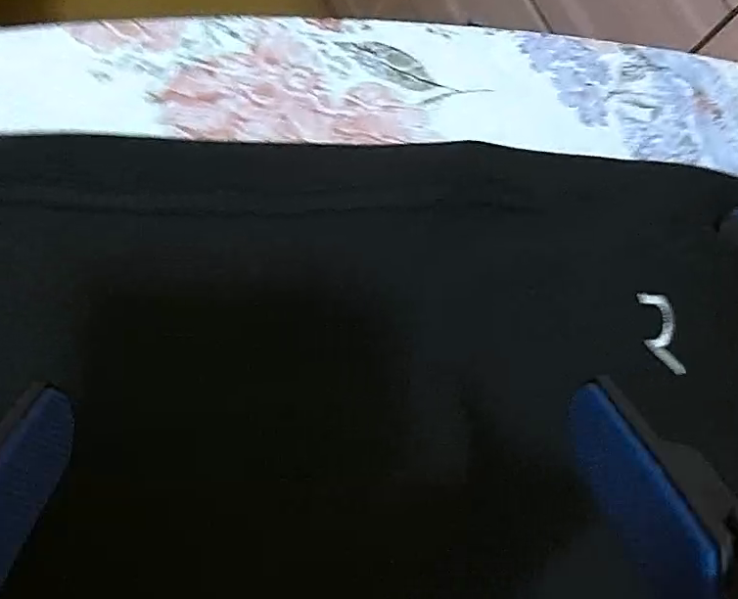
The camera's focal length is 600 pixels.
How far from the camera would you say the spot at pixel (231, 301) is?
0.17 meters
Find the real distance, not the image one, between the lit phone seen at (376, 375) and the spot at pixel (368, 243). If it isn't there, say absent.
absent
